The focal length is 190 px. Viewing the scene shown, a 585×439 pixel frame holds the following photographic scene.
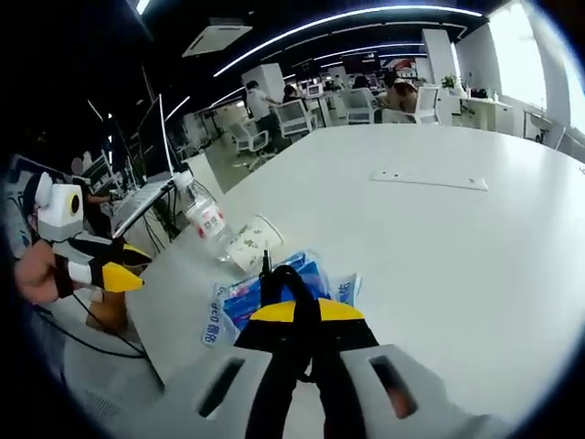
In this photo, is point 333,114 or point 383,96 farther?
point 333,114

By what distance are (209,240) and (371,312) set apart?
0.878 feet

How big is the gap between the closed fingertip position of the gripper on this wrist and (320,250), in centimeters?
17.3

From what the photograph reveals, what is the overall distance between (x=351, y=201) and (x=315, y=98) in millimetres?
3377

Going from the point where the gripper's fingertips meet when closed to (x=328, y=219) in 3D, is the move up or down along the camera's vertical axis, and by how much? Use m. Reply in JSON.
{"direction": "up", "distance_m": 0.045}

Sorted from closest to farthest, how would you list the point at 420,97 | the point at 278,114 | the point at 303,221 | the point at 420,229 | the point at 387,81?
the point at 420,229, the point at 303,221, the point at 420,97, the point at 387,81, the point at 278,114

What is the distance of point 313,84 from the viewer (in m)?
2.974

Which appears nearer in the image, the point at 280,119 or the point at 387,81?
the point at 387,81

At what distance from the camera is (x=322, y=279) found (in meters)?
0.218

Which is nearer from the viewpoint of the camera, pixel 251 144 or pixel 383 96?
pixel 383 96

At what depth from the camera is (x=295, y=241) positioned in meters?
0.331

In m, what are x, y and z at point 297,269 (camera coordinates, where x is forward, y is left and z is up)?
(0.230, 0.004, -0.067)

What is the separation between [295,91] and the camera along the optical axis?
103.87 inches

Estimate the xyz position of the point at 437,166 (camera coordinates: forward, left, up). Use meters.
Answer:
(0.394, -0.350, 0.122)

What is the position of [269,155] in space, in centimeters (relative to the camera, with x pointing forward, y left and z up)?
(311.9, 52.8, 99.9)

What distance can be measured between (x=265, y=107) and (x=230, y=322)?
3636 millimetres

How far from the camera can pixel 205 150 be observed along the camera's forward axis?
16.132ft

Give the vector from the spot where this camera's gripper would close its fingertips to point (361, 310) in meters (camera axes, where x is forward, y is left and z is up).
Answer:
(0.071, -0.060, -0.057)

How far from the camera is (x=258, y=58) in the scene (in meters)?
4.115

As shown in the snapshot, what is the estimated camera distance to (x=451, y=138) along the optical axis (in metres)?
0.520

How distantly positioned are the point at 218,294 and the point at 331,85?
13.317ft

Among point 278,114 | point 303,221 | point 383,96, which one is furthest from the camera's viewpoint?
point 278,114

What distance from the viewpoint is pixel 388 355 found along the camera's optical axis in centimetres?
4.9

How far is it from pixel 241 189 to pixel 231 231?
28.8 centimetres

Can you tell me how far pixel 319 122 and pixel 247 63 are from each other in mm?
3415

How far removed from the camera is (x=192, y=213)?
0.271 m

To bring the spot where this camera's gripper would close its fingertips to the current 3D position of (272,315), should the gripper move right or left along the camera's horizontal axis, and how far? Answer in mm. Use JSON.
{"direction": "left", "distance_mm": 24}
